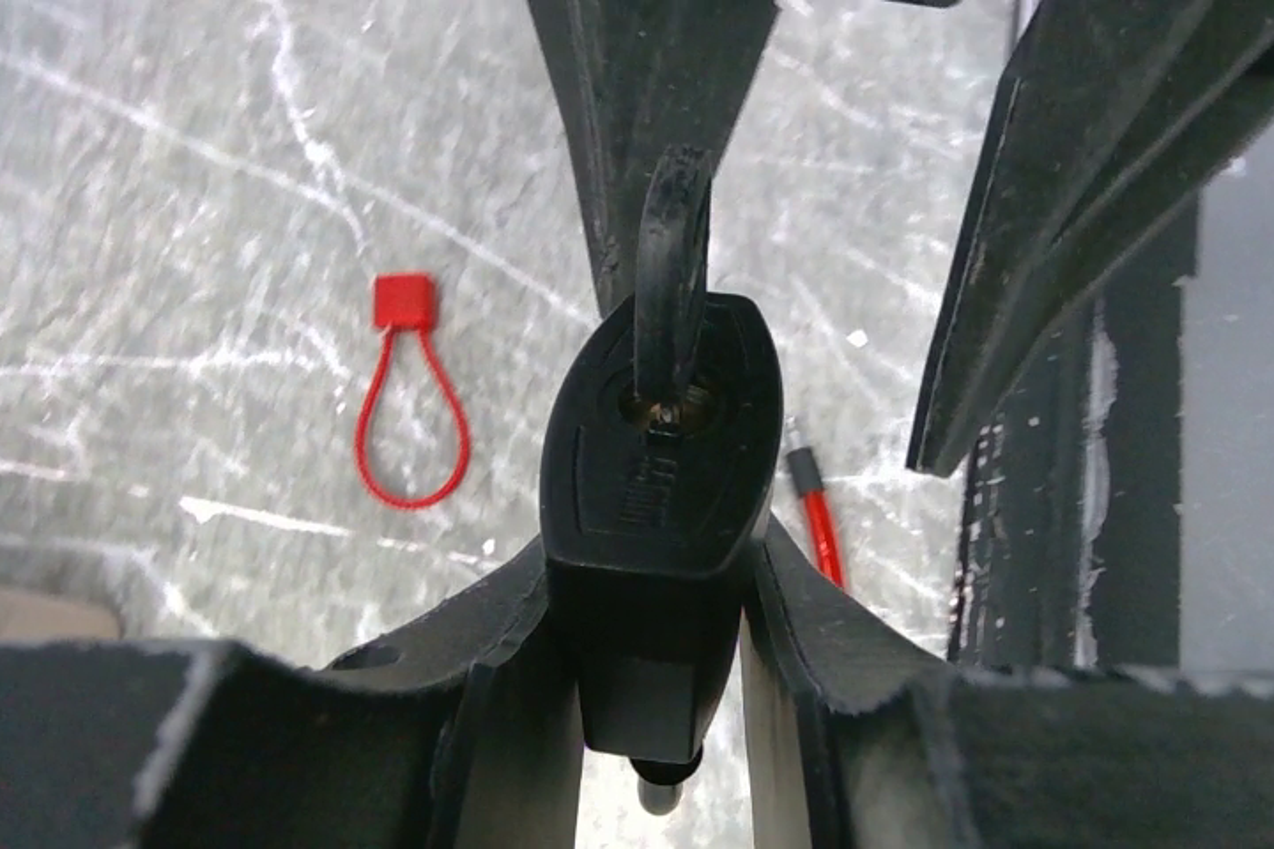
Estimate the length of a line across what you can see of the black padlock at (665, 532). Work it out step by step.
True span ≈ 2.4 cm
Opposite edges: (541, 515), (757, 545)
Apparent span = √((757 − 541)² + (545 − 515)²) = 218 px
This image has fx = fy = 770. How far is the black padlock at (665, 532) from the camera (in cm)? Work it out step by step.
Distance = focal length × true span ÷ apparent span = 770 × 2.4 ÷ 218 = 8.5 cm
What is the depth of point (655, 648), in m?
0.09
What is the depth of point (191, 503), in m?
0.42
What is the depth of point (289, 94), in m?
0.50
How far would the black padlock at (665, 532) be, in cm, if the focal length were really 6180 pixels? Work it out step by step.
Distance = focal length × true span ÷ apparent span = 6180 × 2.4 ÷ 218 = 68.0 cm
